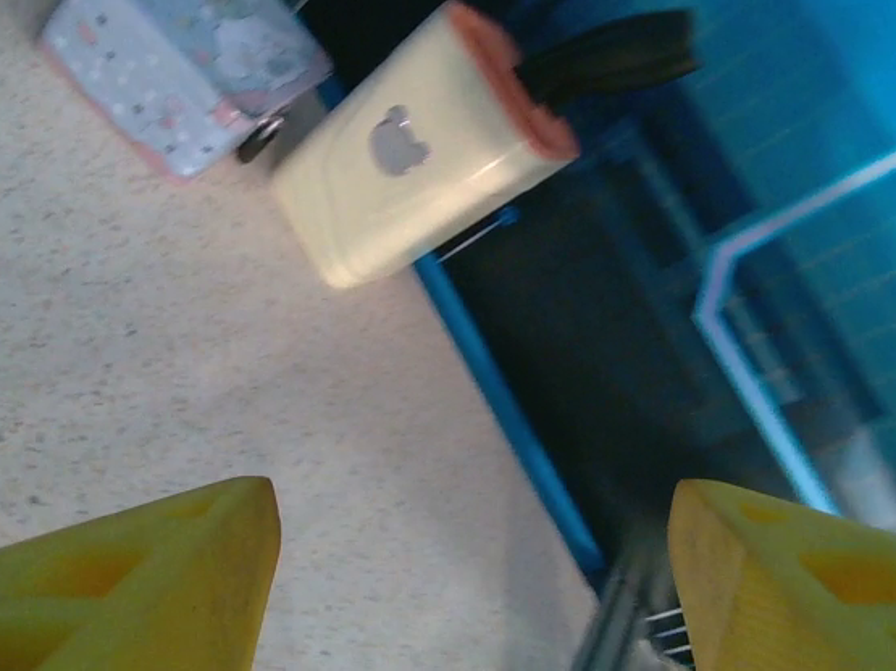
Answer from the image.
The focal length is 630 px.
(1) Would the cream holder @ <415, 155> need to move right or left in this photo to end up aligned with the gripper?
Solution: right
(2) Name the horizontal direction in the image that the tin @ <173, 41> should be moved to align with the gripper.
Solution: right
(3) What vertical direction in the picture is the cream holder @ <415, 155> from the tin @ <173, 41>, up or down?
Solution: down
